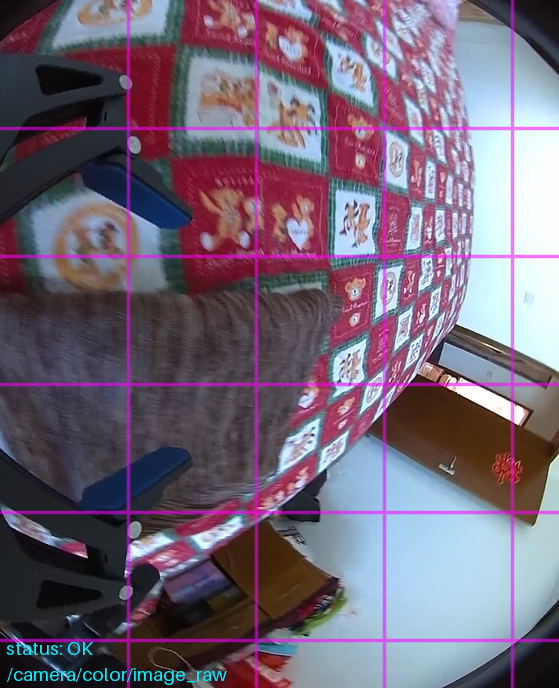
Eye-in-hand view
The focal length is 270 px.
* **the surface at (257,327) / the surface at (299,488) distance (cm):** 36.3
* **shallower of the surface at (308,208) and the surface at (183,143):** surface at (183,143)
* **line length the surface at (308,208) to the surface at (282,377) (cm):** 14.7
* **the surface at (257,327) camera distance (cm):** 16.7
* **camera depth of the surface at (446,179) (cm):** 42.2
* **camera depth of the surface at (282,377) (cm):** 20.1
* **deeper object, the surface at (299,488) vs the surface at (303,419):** surface at (299,488)
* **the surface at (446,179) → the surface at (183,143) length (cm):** 61.1
